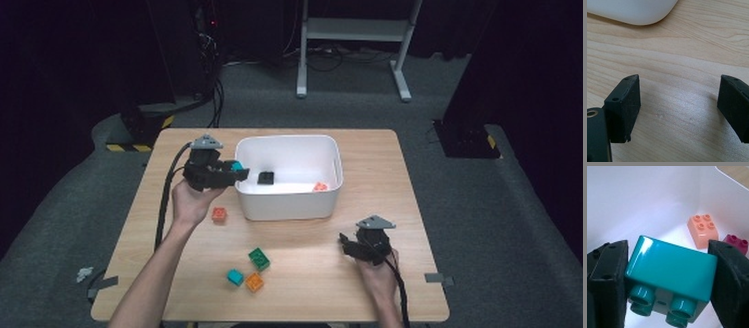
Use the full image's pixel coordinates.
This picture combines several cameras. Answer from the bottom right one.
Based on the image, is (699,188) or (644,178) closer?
(644,178)

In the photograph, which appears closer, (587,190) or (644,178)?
(587,190)

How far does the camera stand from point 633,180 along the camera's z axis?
11.35 inches

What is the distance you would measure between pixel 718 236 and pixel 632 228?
0.411 ft

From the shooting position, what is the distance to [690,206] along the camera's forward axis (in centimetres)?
38.5

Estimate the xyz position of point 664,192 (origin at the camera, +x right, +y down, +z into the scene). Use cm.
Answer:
(-0.6, -8.2, 35.9)

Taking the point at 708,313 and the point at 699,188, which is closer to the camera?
the point at 708,313

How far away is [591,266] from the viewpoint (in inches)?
11.01

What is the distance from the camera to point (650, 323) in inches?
10.82

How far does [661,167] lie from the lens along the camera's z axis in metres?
0.317

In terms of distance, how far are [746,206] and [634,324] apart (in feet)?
0.701

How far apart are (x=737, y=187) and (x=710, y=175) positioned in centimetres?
4.3

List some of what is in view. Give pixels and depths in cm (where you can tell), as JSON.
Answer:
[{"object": "magenta brick", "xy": [737, 243]}, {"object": "teal brick", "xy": [670, 274]}, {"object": "peach brick", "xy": [703, 229], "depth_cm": 35.0}]

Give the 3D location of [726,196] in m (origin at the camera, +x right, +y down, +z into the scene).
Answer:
(0.082, -0.072, 0.343)

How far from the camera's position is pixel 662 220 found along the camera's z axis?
0.365 metres

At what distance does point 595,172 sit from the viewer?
230 mm

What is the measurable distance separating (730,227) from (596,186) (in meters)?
0.214

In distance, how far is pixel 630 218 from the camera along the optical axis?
33.7cm
